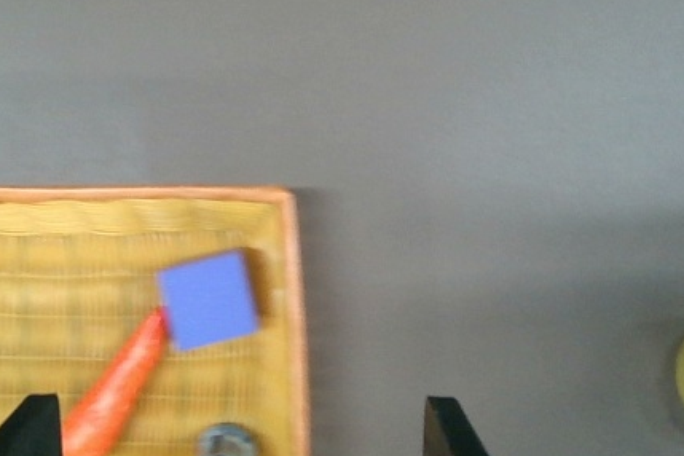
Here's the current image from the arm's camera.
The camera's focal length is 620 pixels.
Whether the yellow basket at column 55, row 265 is to the gripper's right.
[a] No
[b] Yes
a
Along the gripper's pointing direction, how far is the fingertip plane from the yellow basket?
[a] 34.9 cm
[b] 70.7 cm
[c] 100.7 cm
[d] 49.7 cm
a
